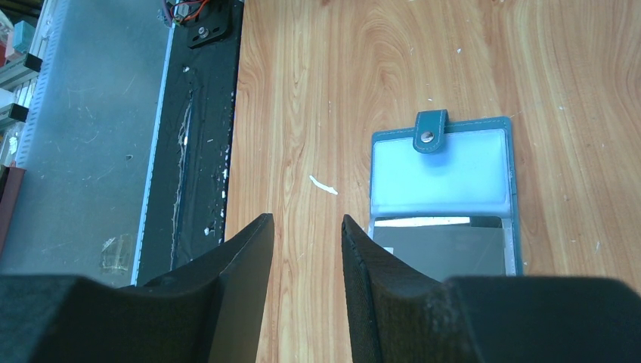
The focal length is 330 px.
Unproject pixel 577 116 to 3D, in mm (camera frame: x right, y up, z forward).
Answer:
(177, 43, 220)

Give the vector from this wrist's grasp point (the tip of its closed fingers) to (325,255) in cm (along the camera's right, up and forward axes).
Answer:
(1.3, -4.4, 12.7)

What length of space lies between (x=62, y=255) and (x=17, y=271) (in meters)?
0.110

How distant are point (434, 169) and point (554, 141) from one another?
8.1 cm

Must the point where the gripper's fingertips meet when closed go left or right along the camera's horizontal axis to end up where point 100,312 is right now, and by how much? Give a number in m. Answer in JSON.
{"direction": "left", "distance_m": 0.020}

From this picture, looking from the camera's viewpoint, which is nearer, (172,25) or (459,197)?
(459,197)

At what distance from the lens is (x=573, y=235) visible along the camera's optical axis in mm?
204

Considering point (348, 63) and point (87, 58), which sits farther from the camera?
point (87, 58)

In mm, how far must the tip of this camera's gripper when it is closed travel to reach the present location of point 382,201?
119

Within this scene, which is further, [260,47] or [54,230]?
[54,230]

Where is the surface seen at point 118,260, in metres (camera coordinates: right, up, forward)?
(-0.239, -0.097, 0.387)

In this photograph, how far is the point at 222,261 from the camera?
9.1cm

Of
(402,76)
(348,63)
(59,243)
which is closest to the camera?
(402,76)

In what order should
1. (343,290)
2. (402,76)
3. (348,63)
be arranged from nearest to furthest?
(343,290)
(402,76)
(348,63)

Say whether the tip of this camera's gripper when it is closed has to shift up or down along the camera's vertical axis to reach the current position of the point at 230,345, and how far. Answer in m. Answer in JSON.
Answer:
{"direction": "down", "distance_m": 0.022}

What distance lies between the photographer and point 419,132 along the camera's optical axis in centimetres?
24.1

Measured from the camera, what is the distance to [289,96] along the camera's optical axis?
1.111ft

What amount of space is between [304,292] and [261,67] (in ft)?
0.809

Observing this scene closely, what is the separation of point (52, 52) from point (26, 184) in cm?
27.8

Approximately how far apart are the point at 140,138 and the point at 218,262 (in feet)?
1.335

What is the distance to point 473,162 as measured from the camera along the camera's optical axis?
231 millimetres

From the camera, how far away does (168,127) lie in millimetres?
409

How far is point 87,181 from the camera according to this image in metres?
0.462

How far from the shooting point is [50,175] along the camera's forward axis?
513 millimetres

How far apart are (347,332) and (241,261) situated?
0.627ft

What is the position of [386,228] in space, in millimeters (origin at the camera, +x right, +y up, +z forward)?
(51, -36, 239)

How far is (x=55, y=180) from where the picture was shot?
0.503 metres
